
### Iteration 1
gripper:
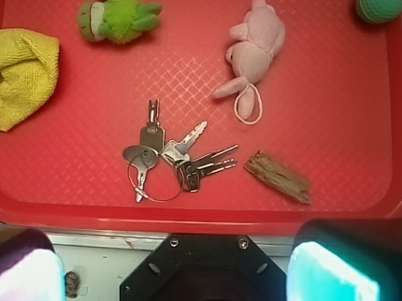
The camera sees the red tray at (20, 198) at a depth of 27.9 centimeters.

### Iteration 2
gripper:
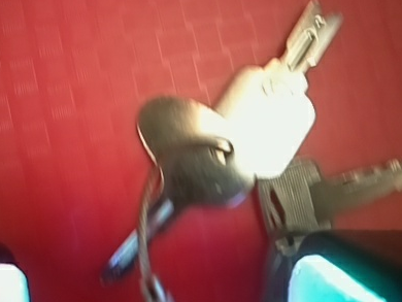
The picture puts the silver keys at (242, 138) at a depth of 9.5 centimeters.
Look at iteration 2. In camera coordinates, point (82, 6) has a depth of 8.9 centimeters.
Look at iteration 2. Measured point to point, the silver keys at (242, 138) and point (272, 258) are 3.4 centimeters apart.
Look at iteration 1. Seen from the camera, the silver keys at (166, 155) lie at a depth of 28.8 centimeters.
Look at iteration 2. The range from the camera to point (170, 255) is 9.3 centimeters.
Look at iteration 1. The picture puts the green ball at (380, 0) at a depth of 27.9 centimeters.
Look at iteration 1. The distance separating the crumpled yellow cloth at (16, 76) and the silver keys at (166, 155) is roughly 15.5 centimeters.
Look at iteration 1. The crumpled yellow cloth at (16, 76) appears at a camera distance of 25.7 centimeters.
